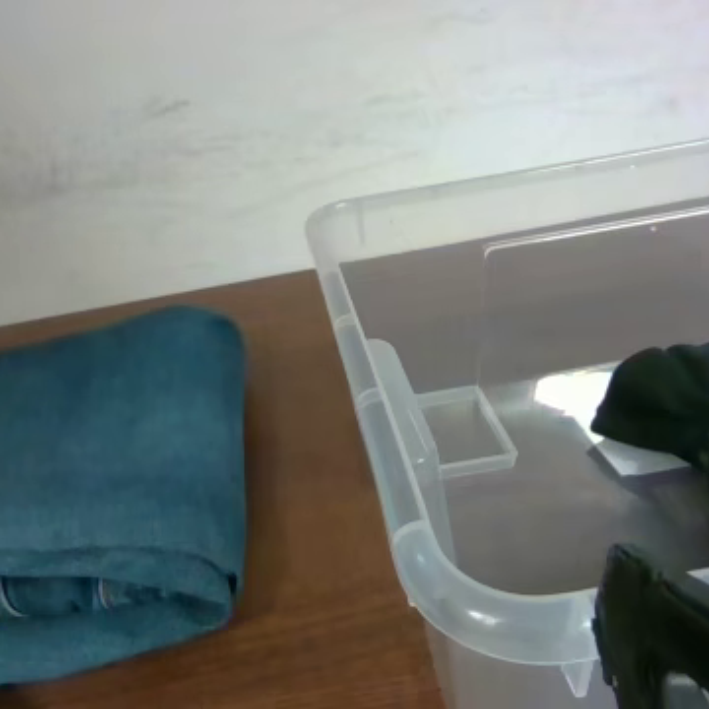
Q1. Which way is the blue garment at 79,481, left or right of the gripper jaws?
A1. Left

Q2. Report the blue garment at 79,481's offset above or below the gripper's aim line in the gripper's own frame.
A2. 12.4 centimetres down

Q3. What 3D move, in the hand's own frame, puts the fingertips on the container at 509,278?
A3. 12.6 centimetres to the right, 5.1 centimetres down and 28.5 centimetres forward

